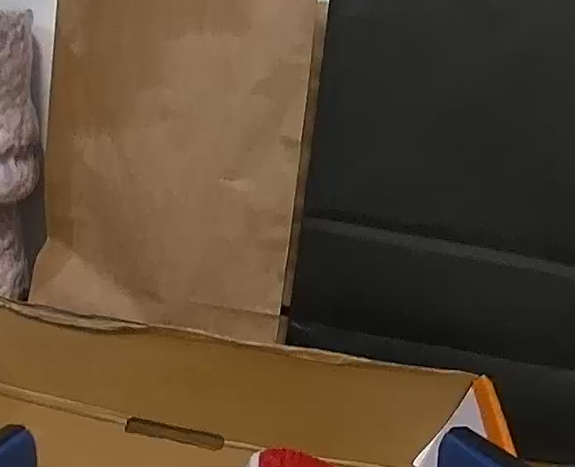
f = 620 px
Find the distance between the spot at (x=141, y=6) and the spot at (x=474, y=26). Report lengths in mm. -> 222 millimeters
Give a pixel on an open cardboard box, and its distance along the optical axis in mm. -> (x=205, y=376), 325 millimeters
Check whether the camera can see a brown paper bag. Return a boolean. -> true
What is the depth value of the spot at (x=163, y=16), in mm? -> 389 millimeters
